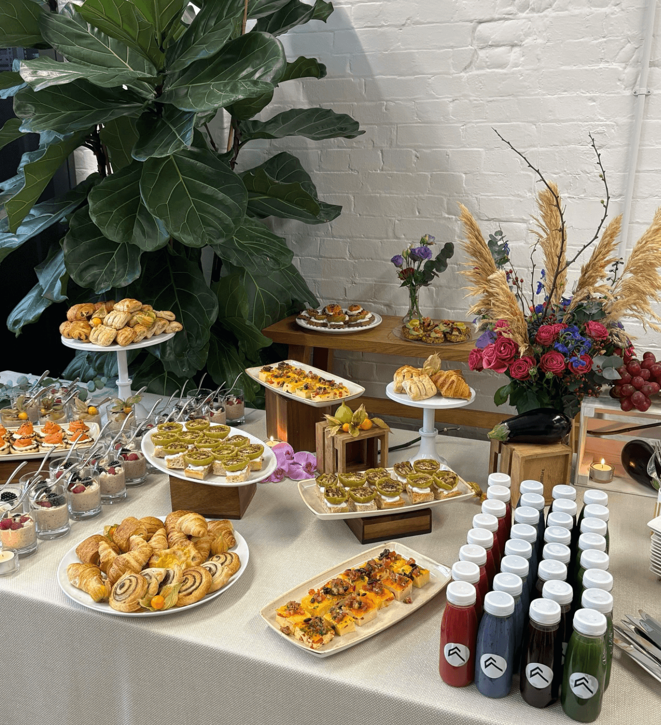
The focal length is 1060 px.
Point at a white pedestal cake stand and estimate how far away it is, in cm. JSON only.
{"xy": [121, 358], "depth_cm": 238.7}
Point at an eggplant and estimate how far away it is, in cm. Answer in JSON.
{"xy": [532, 427], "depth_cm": 197.5}
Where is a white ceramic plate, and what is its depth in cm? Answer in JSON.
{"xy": [106, 606], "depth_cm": 167.5}
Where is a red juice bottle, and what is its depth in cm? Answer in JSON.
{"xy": [458, 635], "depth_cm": 148.4}
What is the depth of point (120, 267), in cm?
258.8
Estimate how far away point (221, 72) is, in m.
2.395
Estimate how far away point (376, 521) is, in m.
1.882
